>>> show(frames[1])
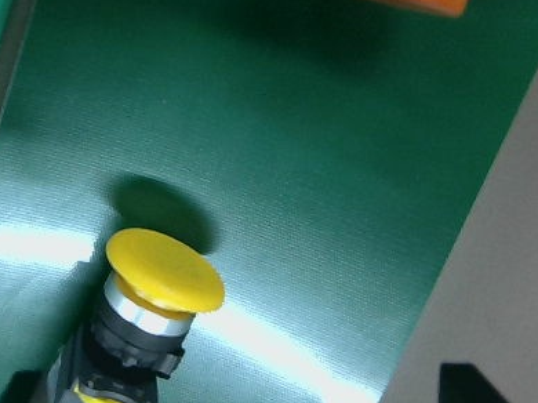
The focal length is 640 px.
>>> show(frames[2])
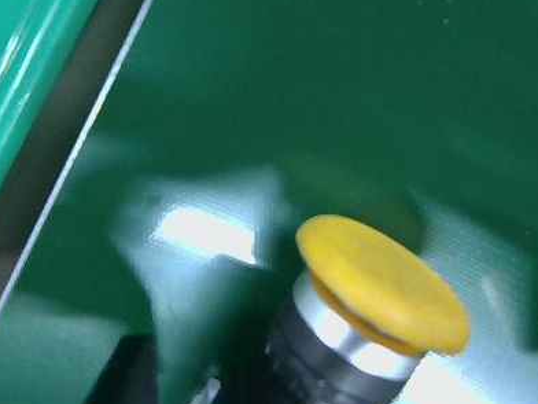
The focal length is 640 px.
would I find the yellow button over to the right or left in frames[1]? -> Left
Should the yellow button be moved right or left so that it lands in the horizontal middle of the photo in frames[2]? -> Left
